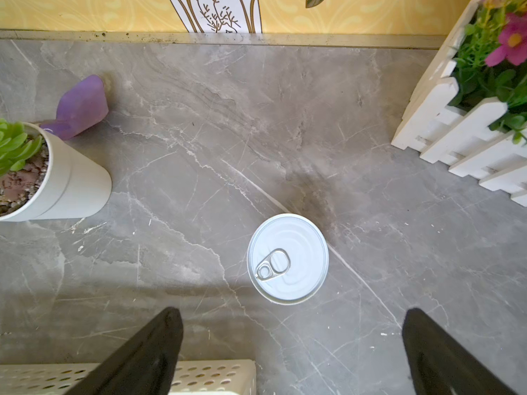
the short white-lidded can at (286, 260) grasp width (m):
0.076
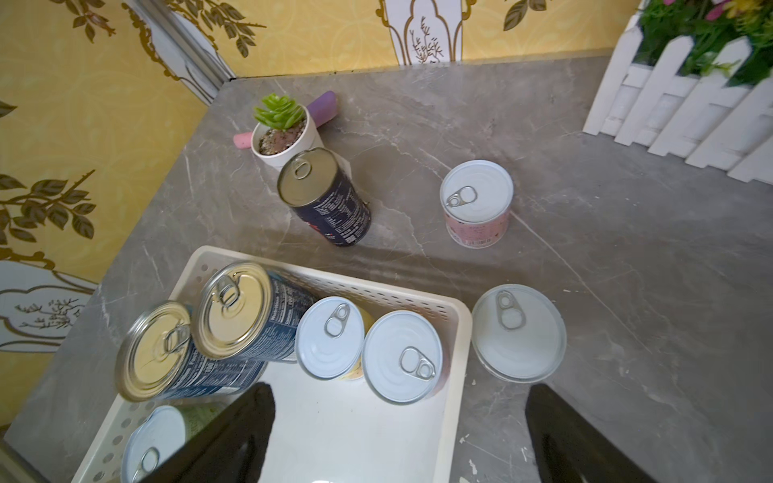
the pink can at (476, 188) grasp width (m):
0.072
